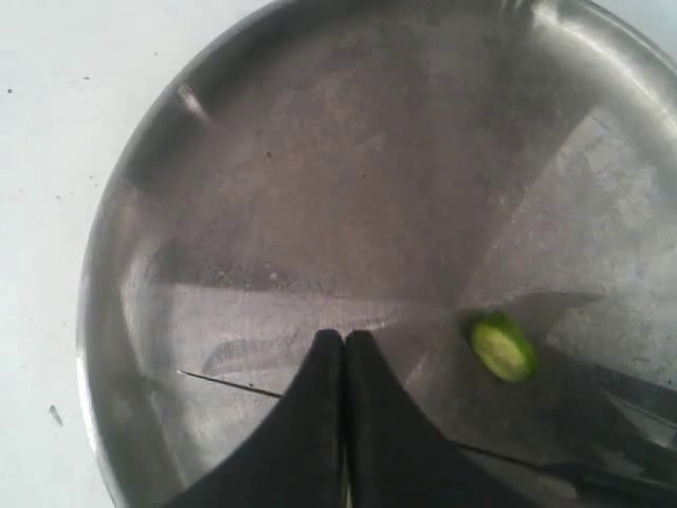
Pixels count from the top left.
The z-distance from the camera to the cut slice at <502, 346> is 188 millimeters.
distance from the spot at pixel <139, 60> to the cut slice at <502, 346> is roughly 171 millimeters
A straight line from the spot at pixel <658, 151> to the spot at pixel <147, 308> would be 206 millimeters long.
The camera depth at the spot at pixel <139, 60> is 198 millimeters.
